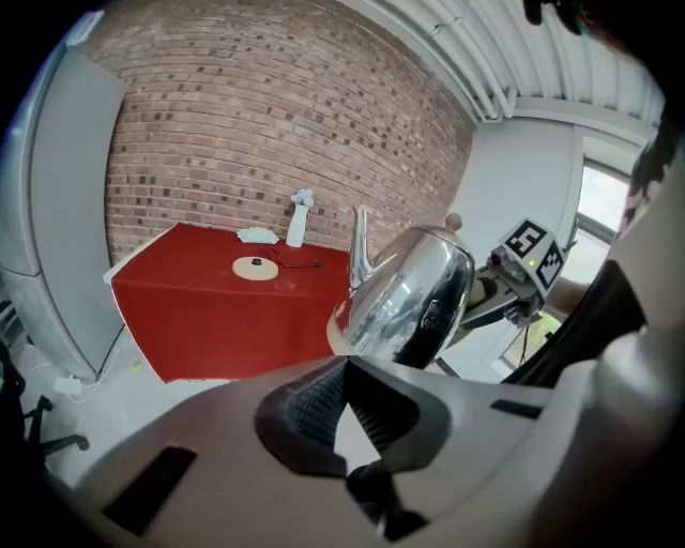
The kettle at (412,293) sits 5.9 inches from the camera.
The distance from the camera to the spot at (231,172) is 26.5 inches.
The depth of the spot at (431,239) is 6.1 inches.
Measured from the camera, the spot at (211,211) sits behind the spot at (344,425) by 3.8 inches.
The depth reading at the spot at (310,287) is 22.0 inches.
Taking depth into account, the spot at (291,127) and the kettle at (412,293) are 41.2 inches apart.
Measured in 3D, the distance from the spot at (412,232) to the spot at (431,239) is 1.0 inches.
